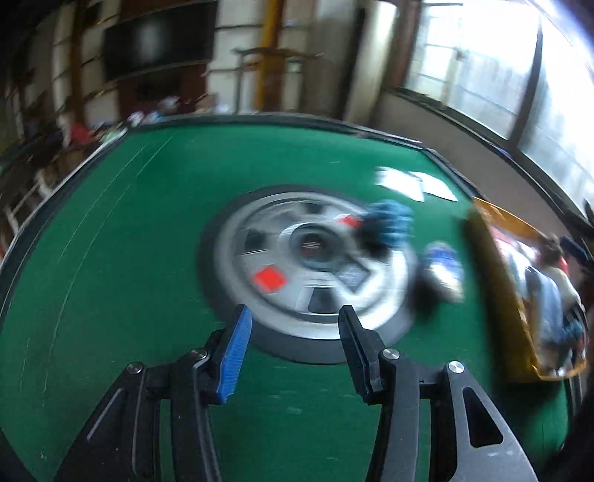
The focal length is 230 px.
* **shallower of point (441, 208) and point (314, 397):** point (314, 397)
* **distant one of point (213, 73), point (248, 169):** point (213, 73)
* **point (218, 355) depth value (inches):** 3.0
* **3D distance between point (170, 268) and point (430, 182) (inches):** 18.1
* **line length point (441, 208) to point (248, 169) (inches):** 12.6
